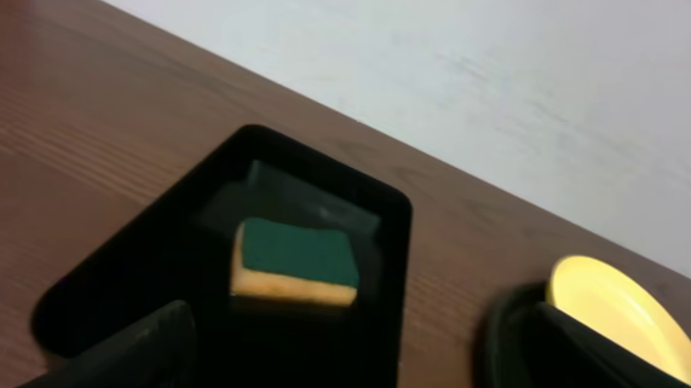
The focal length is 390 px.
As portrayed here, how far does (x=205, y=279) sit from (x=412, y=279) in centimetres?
18.6

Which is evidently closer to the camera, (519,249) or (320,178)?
(320,178)

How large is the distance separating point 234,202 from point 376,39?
1.039ft

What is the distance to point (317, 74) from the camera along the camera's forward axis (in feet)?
1.88

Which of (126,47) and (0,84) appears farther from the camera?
(126,47)

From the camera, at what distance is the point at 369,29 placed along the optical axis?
52.9cm

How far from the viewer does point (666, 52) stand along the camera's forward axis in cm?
48.8

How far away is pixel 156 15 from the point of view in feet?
1.87

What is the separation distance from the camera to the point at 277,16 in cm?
53.9

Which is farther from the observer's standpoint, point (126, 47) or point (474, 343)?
point (126, 47)

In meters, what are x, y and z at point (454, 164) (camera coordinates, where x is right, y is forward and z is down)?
(0.173, 0.617, -0.046)

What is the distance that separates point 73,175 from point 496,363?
1.200ft

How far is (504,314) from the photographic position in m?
0.36

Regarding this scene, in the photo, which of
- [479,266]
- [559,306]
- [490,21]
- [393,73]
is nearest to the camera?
[559,306]

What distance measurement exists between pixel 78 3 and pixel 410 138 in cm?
50.5

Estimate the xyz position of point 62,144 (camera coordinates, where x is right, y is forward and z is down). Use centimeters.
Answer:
(-23.3, 32.9, -4.1)

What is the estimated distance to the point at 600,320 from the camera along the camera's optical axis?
0.41 meters

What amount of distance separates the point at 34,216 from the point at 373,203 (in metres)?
0.27

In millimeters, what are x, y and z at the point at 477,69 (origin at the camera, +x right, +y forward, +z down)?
(183, 534, -173)

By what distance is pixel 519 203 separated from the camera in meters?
0.61

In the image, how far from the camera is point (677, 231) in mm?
625

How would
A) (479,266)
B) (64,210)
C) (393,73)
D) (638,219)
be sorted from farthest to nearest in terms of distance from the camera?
(638,219) → (393,73) → (479,266) → (64,210)

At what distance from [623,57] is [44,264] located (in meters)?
0.65
